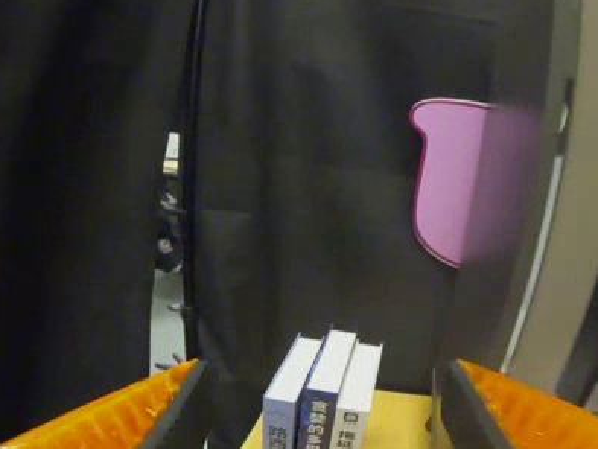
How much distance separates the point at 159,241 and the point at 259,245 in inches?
6.00

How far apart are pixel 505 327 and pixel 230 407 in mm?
605

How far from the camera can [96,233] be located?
2.014ft

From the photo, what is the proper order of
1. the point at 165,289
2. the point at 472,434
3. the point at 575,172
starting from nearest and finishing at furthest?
1. the point at 472,434
2. the point at 575,172
3. the point at 165,289

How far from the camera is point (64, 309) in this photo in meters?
0.60

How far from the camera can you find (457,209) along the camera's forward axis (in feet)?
2.27

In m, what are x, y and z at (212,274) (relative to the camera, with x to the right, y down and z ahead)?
(-0.135, 0.091, 0.746)

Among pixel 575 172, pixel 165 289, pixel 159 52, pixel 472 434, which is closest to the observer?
pixel 472 434

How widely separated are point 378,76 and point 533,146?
0.36 meters

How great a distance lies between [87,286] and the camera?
623mm

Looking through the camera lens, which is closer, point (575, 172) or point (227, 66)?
point (575, 172)

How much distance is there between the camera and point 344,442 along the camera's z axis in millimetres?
485

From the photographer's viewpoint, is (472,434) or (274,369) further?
(274,369)

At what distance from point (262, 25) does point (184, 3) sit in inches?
4.78

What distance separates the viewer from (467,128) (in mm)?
647

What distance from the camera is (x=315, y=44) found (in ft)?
2.16

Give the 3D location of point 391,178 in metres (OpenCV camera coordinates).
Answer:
(0.137, -0.075, 0.704)

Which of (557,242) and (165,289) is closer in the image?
(557,242)

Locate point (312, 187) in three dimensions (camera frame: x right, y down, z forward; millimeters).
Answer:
(20, -61, 725)

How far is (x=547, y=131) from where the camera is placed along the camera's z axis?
1.068 feet

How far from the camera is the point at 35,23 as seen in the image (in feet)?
1.37

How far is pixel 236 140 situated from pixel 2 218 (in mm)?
353

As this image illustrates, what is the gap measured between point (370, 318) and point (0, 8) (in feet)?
2.33
